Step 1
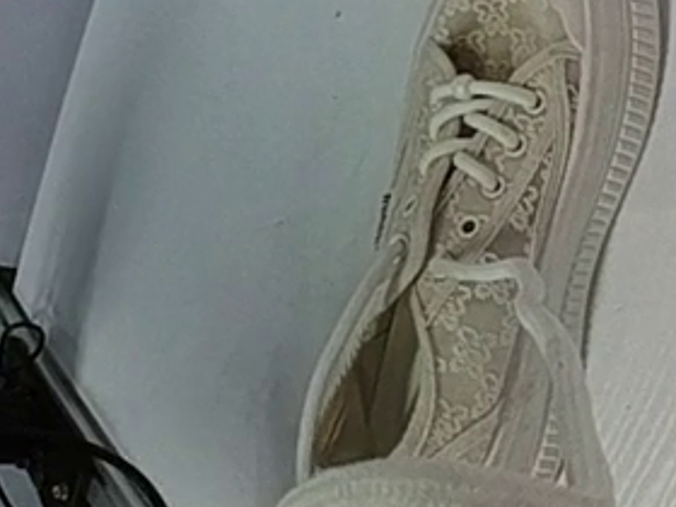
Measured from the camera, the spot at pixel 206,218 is 51.5 cm away.
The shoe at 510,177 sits 27.7 cm from the camera.
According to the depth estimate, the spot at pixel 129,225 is 59.1 cm from the camera.
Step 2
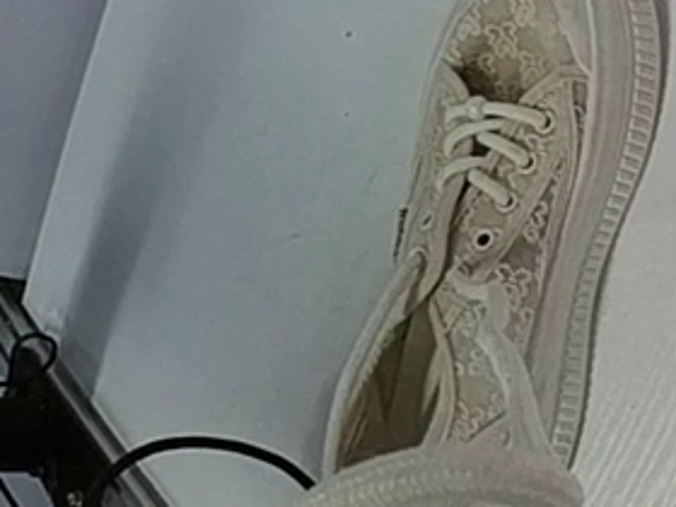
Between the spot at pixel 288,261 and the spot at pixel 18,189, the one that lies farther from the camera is the spot at pixel 18,189.
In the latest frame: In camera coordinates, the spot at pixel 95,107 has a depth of 69.8 cm.
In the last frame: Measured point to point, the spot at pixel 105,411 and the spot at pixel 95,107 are 26.4 cm apart.
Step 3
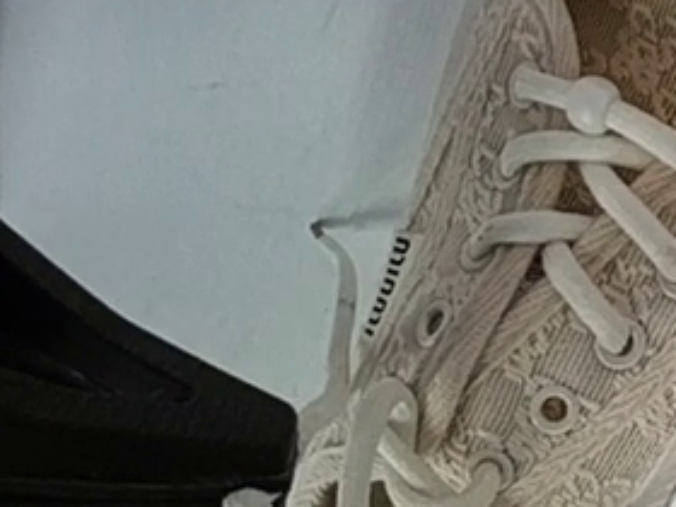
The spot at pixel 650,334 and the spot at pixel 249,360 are 20.0 cm apart.
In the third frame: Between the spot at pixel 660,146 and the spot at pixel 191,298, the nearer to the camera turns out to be the spot at pixel 660,146.
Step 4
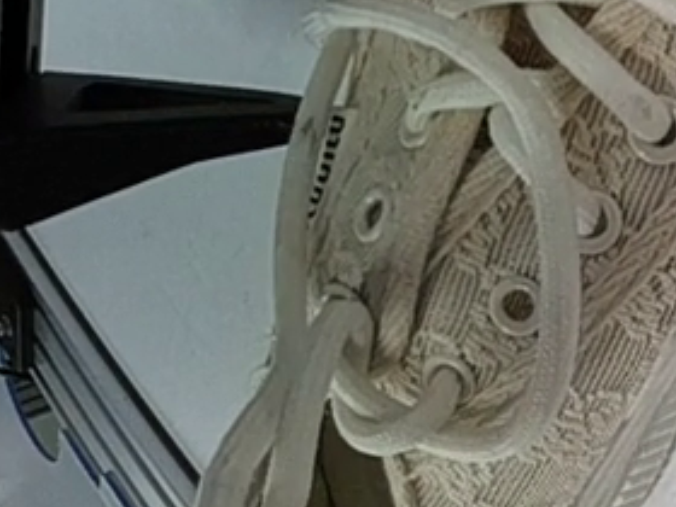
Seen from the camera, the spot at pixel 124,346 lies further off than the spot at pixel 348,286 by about 27.7 cm.
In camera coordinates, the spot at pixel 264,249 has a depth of 28.0 cm.
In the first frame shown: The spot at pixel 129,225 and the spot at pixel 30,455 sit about 20.4 cm from each other.
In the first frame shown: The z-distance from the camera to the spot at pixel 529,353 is 28.5 cm.
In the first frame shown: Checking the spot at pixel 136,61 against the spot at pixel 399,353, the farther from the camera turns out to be the spot at pixel 136,61.
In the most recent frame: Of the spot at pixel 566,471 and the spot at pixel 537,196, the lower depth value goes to the spot at pixel 537,196.
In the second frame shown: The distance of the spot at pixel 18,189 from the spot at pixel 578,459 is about 59.8 cm.
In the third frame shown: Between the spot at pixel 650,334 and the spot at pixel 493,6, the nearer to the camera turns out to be the spot at pixel 650,334.
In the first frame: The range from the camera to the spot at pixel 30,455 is 61.6 cm.
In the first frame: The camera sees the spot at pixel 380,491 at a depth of 10.1 cm.
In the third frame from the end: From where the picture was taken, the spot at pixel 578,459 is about 32.7 cm away.
